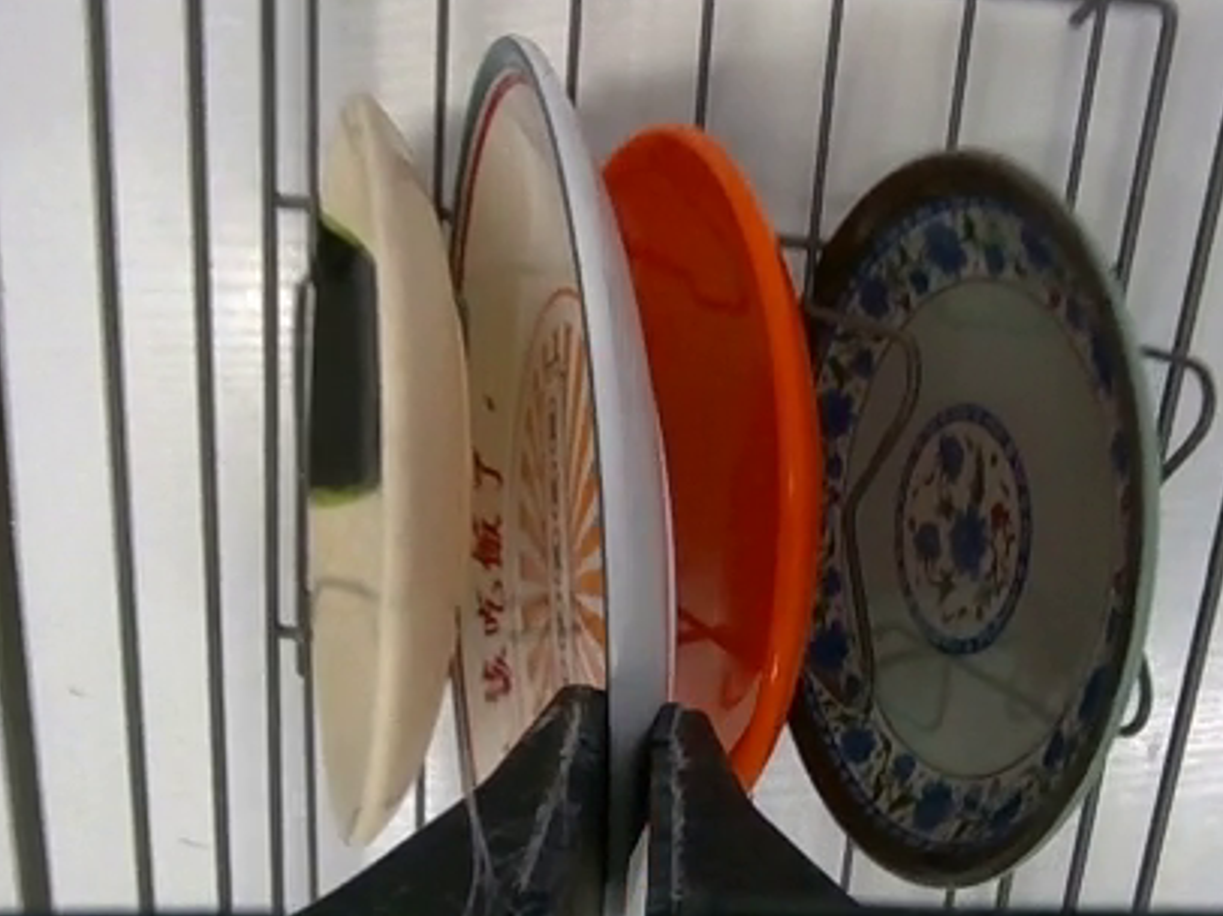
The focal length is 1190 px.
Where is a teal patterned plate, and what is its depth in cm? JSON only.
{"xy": [983, 598], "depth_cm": 22.6}
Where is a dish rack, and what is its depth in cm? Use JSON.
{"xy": [1197, 112], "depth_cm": 29.8}
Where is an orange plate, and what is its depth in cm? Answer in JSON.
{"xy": [709, 266], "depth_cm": 21.0}
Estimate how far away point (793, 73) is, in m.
0.294
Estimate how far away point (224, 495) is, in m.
0.325
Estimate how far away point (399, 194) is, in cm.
21.4
